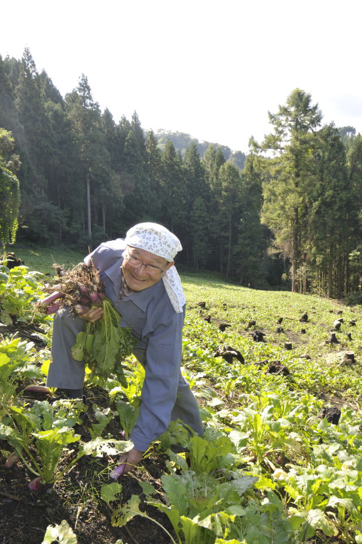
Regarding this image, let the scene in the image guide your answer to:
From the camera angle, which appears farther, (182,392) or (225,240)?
(225,240)

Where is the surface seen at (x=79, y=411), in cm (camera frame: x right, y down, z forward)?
(-64, 88, 215)

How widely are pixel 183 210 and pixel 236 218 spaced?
19.3 feet

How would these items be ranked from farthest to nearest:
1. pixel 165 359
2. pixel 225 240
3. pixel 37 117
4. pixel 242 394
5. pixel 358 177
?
pixel 225 240 > pixel 37 117 > pixel 358 177 > pixel 242 394 > pixel 165 359

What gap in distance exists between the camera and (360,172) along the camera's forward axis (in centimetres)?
2309

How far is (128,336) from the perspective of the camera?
2.36 meters

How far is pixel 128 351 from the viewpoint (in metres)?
2.31

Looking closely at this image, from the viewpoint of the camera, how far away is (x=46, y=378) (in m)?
2.44

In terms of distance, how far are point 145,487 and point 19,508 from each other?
61 centimetres

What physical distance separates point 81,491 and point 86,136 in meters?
33.1

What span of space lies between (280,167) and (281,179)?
2.76ft

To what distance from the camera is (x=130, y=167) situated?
118 ft

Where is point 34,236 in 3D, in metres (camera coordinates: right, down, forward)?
(-11.89, -2.88, 27.88)

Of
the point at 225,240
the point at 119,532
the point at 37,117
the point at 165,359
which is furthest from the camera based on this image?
the point at 225,240

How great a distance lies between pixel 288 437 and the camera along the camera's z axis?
8.76 feet

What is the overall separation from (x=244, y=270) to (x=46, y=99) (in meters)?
27.9

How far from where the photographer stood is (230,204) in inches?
1457

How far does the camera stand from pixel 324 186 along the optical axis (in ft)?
72.7

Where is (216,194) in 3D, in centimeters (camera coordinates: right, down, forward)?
(402, -870, 3831)

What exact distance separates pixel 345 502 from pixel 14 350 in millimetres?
2051

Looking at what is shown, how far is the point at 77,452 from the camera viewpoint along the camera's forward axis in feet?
6.53

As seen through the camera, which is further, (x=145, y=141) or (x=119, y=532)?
(x=145, y=141)

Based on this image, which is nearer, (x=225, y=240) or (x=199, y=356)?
(x=199, y=356)
